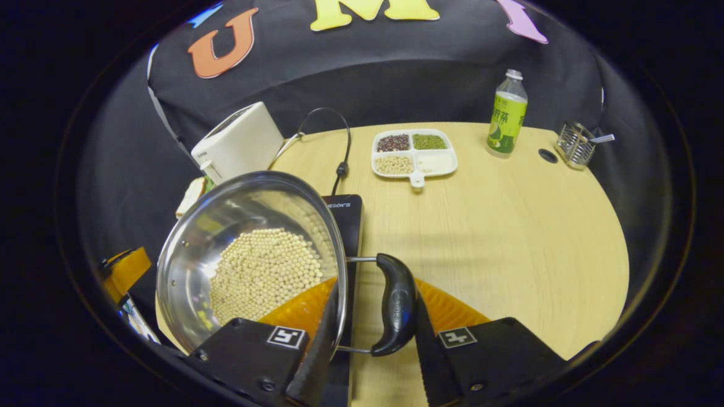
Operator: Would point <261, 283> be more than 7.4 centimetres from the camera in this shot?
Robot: Yes
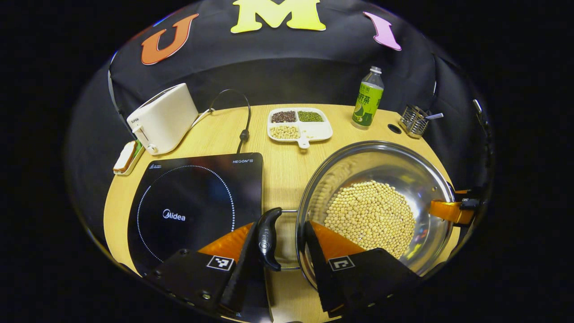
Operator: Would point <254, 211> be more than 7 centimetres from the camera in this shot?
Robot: Yes
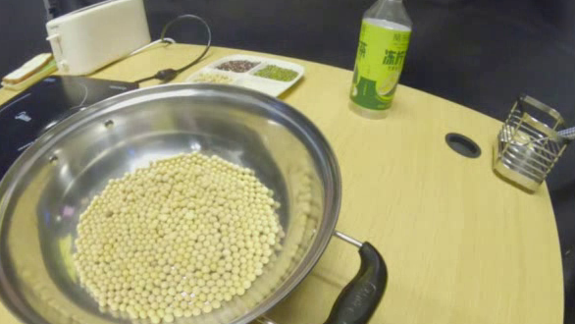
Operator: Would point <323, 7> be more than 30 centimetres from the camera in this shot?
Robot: Yes
